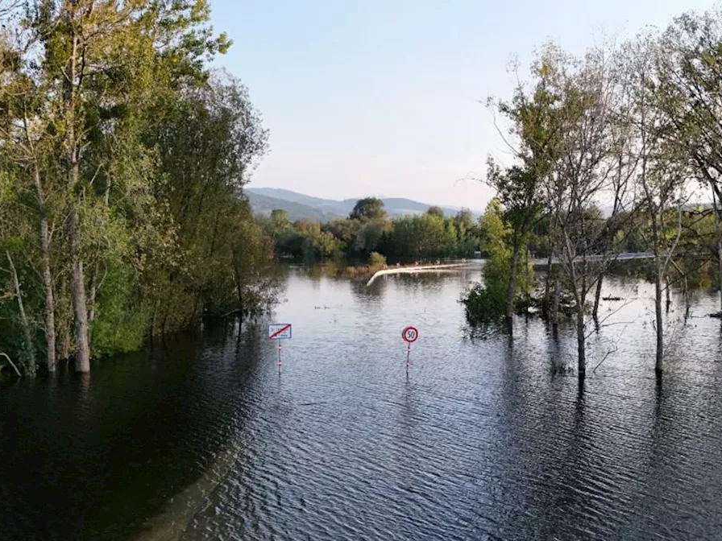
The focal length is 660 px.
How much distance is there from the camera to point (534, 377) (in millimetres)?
23805

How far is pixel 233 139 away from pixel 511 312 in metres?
18.9

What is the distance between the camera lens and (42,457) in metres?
16.6

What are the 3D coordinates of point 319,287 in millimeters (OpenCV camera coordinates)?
(-3932, 1605, 64712)

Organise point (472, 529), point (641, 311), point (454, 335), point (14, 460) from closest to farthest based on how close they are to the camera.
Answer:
point (472, 529), point (14, 460), point (454, 335), point (641, 311)

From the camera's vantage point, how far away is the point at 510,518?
12174mm

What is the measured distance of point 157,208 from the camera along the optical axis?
31700 mm

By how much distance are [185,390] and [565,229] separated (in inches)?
552

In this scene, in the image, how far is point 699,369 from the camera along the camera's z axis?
77.9 ft

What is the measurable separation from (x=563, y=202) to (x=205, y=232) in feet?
63.7

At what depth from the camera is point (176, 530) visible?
12323 millimetres

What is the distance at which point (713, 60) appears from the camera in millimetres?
36094

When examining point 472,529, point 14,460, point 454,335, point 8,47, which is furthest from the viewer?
point 454,335

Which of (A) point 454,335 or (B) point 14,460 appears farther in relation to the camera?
(A) point 454,335

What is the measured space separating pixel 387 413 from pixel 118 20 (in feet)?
53.9

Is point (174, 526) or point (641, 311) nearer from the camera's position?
point (174, 526)

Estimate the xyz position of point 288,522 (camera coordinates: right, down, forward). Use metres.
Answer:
(-1.32, 4.69, 12.48)

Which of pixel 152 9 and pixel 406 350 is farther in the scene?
pixel 406 350

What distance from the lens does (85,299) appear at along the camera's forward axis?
27284mm

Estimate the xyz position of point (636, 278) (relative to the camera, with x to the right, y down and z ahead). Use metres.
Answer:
(28.57, 0.80, 66.19)

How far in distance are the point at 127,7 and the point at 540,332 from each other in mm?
24092

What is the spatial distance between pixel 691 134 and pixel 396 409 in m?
14.7

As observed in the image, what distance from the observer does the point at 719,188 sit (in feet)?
133
